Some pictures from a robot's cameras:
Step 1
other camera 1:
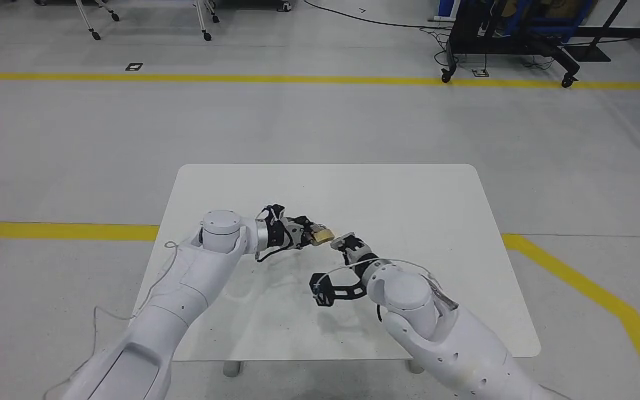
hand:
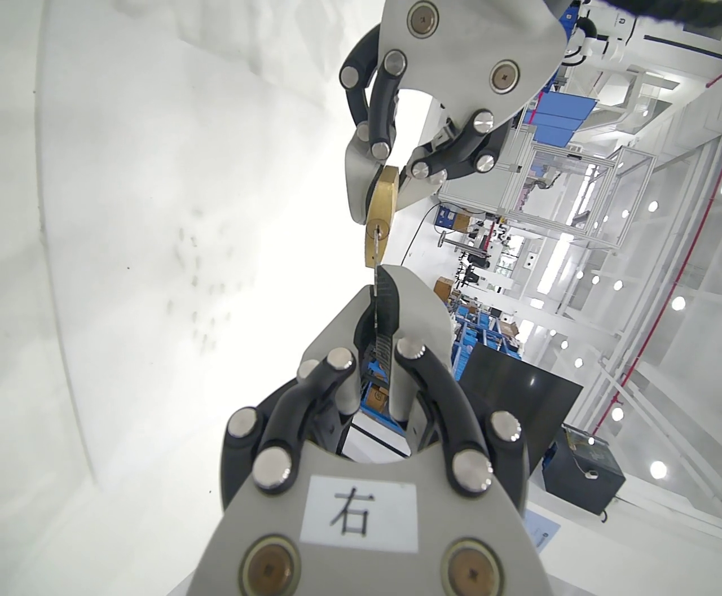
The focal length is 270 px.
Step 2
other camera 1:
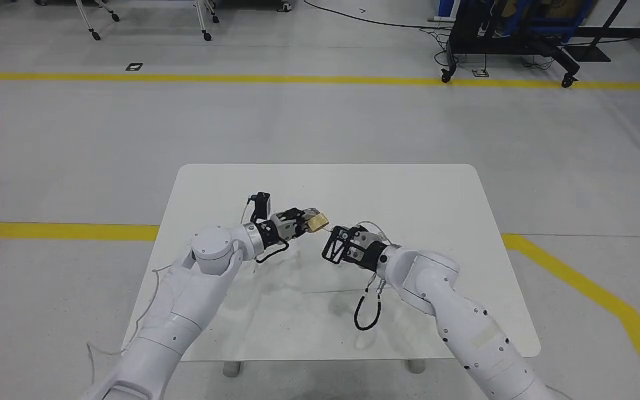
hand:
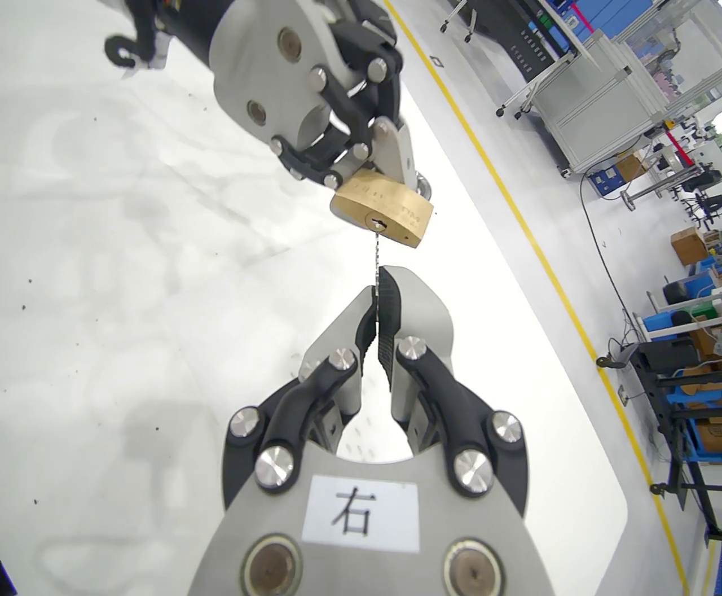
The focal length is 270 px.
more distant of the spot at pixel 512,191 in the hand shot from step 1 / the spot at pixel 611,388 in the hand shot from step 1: The spot at pixel 611,388 in the hand shot from step 1.
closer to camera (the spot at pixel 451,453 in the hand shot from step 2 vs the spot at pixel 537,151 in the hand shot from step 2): The spot at pixel 451,453 in the hand shot from step 2.
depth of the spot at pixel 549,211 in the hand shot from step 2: 2.12 m.
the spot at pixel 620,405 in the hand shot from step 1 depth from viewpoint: 4.34 m.
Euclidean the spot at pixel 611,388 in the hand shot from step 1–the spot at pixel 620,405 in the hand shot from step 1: 0.30 m.
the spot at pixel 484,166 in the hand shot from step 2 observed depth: 1.92 m.
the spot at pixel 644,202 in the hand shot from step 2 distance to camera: 3.45 m.
